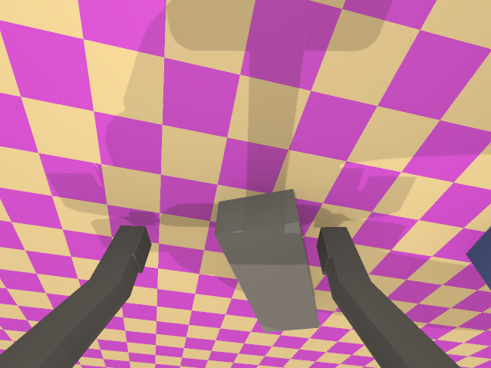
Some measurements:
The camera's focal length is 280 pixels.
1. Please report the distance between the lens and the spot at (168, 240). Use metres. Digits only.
0.13
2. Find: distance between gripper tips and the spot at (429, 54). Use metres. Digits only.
0.09
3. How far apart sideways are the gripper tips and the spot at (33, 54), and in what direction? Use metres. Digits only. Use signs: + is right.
-0.05
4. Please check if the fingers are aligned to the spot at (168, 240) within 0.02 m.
No.
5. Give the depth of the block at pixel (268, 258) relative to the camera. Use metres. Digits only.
0.11
